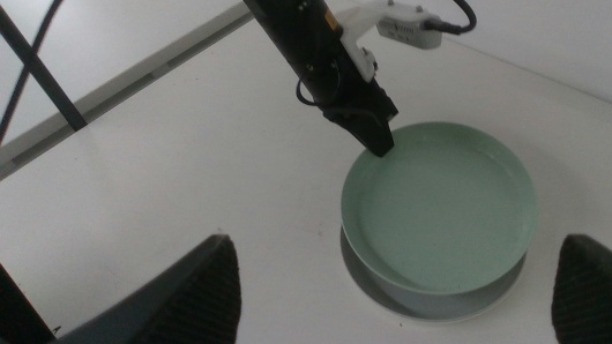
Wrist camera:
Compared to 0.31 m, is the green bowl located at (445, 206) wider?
No
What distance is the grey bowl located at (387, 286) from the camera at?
I'd say 0.499 m.
